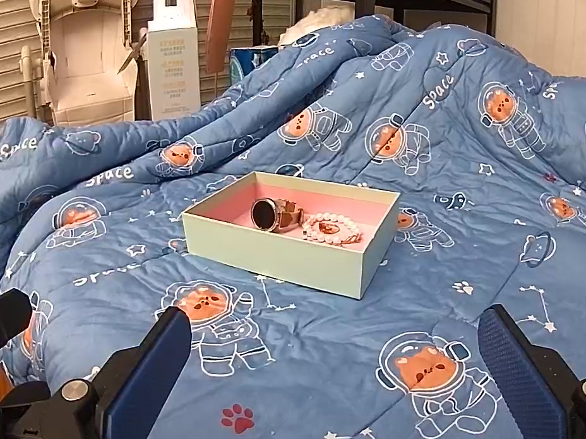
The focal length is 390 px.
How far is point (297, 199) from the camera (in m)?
0.498
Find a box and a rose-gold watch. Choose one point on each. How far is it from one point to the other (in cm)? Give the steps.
Box: pixel (219, 229), depth ≈ 37.1 cm
Rose-gold watch: pixel (271, 212), depth ≈ 44.3 cm
Gap across the image ≈ 4.4 cm
Depth gap = 44.3 − 37.1 = 7.2 cm
Distance = √(gap across the image² + depth gap²) = √(4.4² + 7.2²) = 8.4 cm
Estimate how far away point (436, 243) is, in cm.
43.4
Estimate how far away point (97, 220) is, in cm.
42.0
